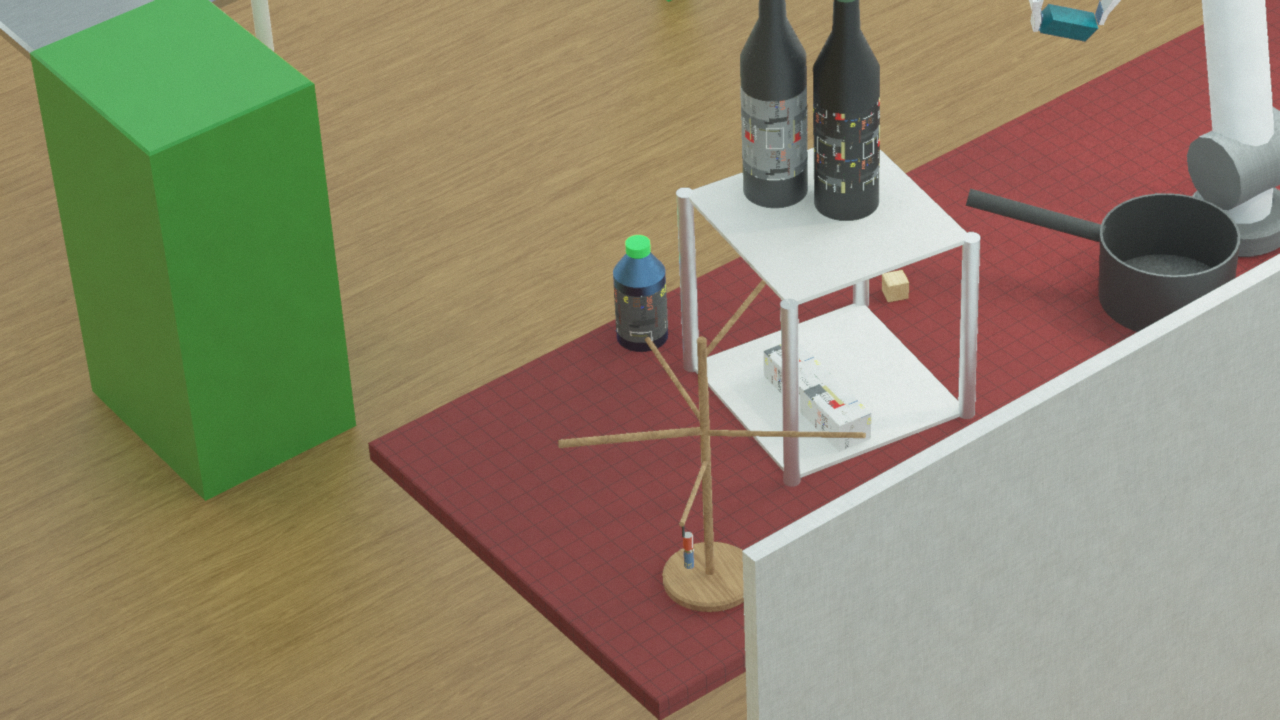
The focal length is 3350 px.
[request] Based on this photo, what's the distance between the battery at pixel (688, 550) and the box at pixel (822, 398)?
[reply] approximately 0.50 m
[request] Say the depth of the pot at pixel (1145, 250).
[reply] approximately 4.21 m
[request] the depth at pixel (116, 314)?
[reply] approximately 5.28 m
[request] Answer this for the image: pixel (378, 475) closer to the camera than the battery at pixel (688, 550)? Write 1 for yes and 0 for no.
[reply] 0
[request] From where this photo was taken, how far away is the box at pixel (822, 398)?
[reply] approximately 3.95 m
